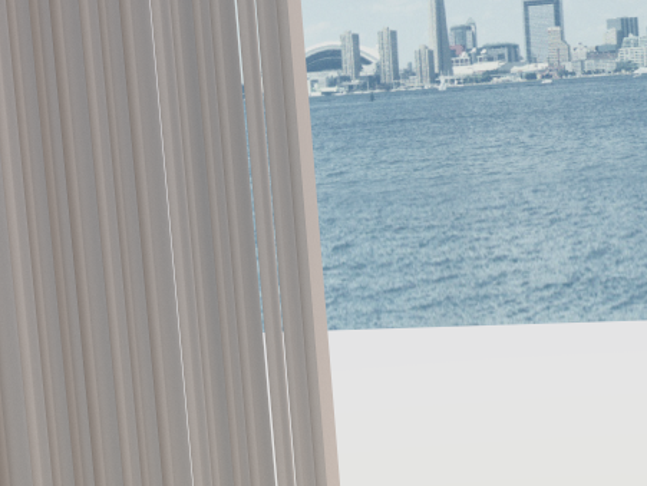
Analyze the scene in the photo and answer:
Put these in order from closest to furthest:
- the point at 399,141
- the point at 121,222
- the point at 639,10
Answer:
the point at 121,222 < the point at 639,10 < the point at 399,141

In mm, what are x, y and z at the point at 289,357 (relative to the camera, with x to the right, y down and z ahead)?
(-46, 158, 1782)

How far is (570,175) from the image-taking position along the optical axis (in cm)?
3058

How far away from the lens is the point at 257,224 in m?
1.76

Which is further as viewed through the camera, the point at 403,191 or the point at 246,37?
the point at 403,191

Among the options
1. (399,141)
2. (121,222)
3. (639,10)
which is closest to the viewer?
(121,222)

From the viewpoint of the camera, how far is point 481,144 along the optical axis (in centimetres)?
3112

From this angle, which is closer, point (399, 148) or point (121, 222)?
point (121, 222)

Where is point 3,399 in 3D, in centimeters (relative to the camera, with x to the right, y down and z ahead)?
(-41, 20, 170)

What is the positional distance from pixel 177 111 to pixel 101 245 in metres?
0.21

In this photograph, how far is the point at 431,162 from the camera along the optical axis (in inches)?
1242

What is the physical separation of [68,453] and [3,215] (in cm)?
33

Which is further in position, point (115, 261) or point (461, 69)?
point (461, 69)

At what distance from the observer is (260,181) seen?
1.74 metres

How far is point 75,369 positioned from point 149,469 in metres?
0.17

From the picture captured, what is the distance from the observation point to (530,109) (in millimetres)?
30638

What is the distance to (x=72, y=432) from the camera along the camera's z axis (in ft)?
5.66

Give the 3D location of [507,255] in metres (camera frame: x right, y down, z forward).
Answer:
(4.55, 0.32, 31.29)

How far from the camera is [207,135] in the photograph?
5.66 feet

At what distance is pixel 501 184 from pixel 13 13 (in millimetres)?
29849

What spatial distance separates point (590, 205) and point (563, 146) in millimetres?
1577

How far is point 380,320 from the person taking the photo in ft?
107

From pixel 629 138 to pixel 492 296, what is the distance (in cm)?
517
